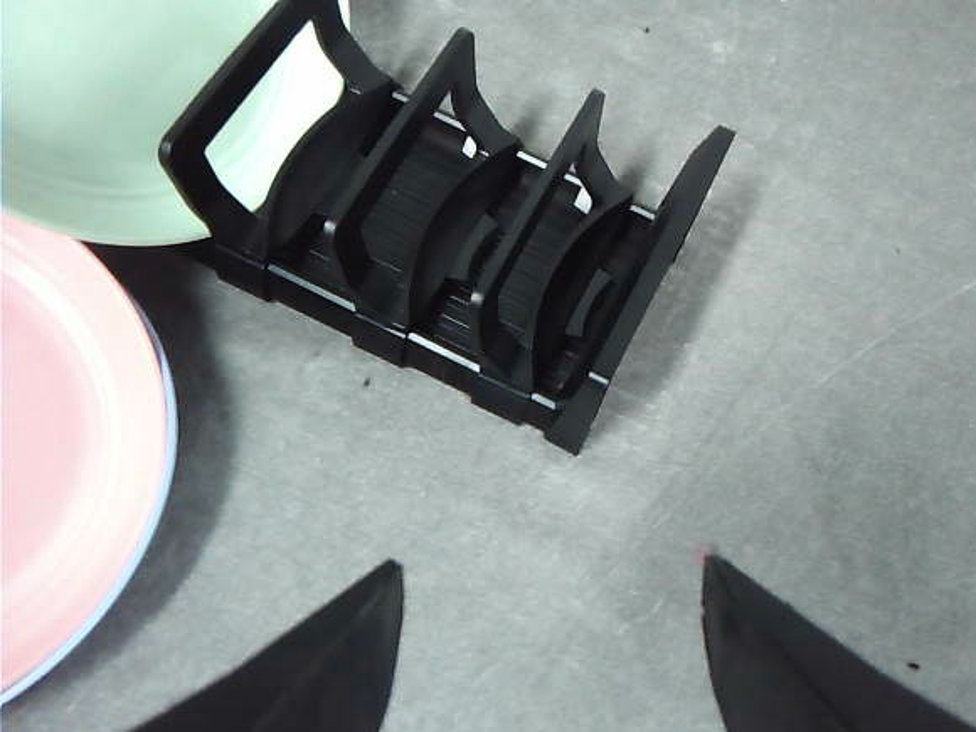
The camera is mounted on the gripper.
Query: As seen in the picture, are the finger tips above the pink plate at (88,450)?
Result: No.
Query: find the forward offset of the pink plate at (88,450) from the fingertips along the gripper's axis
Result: Roughly 16.1 cm.
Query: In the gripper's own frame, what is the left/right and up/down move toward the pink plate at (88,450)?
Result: Move the gripper 17.7 cm to the left and 5.0 cm down.
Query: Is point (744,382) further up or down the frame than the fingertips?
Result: Point (744,382) is further up in the frame.
